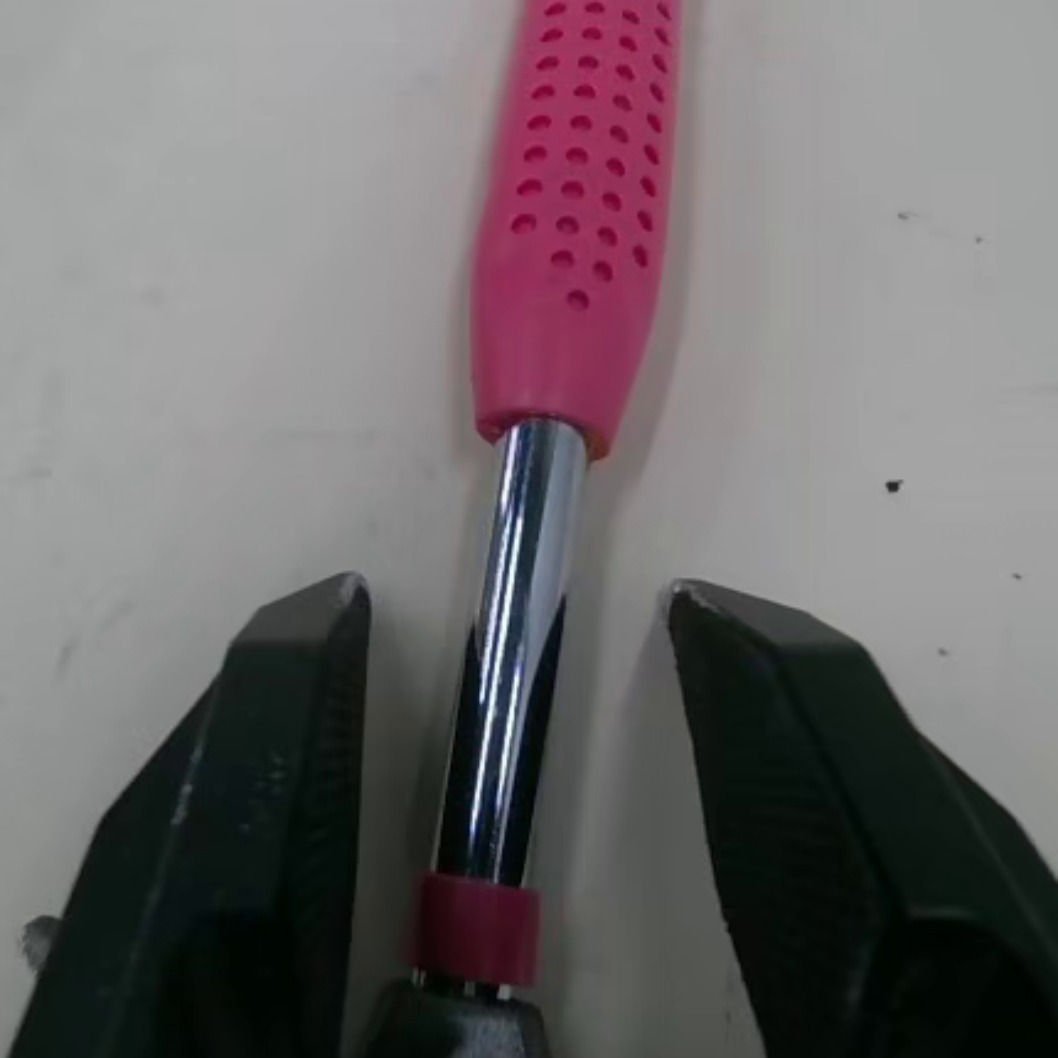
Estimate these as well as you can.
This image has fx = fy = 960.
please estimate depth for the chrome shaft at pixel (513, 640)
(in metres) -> 0.101 m
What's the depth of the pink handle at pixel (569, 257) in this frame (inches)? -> 4.5 in
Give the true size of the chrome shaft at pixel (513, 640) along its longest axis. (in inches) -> 2.0 in
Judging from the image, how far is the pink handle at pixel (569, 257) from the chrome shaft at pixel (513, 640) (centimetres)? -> 4.7 cm
